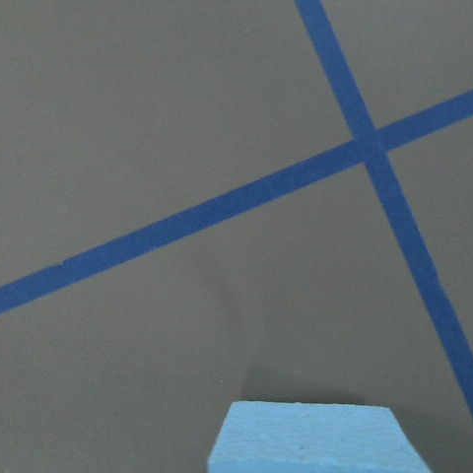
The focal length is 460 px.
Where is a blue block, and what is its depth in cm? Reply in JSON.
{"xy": [265, 438], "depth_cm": 15.0}
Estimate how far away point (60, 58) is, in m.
0.193
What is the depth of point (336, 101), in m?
0.197
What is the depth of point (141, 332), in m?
0.190
